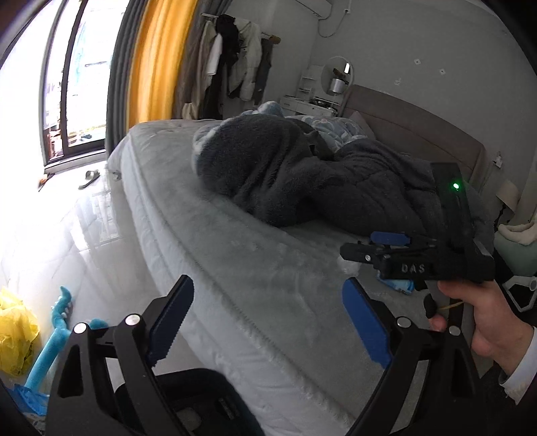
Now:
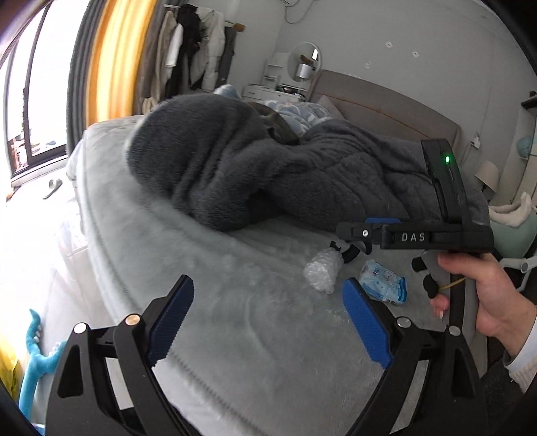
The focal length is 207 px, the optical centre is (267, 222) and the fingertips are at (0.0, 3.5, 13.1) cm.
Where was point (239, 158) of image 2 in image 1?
[294, 170]
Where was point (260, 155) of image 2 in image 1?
[309, 169]
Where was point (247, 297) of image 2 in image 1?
[296, 273]
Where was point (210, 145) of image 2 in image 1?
[270, 158]
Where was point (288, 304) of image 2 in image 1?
[325, 280]
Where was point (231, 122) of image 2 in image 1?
[285, 140]
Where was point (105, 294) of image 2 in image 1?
[165, 271]
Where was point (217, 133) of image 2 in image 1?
[276, 149]
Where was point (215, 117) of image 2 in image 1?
[273, 135]
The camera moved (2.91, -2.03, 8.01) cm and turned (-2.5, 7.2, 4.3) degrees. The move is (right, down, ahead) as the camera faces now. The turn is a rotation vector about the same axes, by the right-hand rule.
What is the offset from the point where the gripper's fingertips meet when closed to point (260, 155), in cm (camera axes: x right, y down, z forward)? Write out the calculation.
Same point in image 1: (309, 169)
Lens distortion: too large to triangulate
Estimated depth ≈ 23.4 cm
Right of the camera ≈ -0.8 cm
Down from the camera ≈ -7.9 cm
From the fingertips = (right, down, depth) - fingertips = (-0.8, -7.9, 23.4) - (0.0, 3.5, 13.1) = (-0.8, -11.4, 10.3) cm
If I closed now, would that point be between the fingertips? no
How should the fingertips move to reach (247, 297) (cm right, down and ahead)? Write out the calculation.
Same point in image 1: (296, 273)
Lens distortion: too large to triangulate
Estimated depth ≈ 19.2 cm
Right of the camera ≈ -1.9 cm
Down from the camera ≈ 7.4 cm
From the fingertips = (right, down, depth) - fingertips = (-1.9, 7.4, 19.2) - (0.0, 3.5, 13.1) = (-1.9, 3.9, 6.1) cm
If I closed now, would that point be between the fingertips? no
